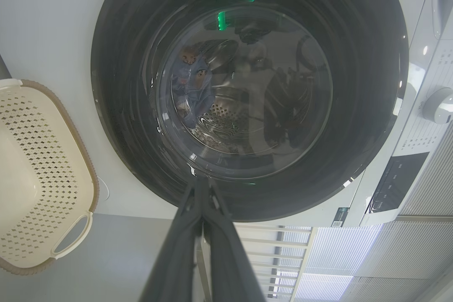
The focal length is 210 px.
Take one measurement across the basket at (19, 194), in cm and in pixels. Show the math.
Real span ≈ 29.5 cm
Edges: (19, 80), (19, 274)
Span in the image = 274 − 80 = 194 px
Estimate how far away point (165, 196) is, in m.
0.423
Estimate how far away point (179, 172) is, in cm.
41.1
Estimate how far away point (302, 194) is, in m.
0.383
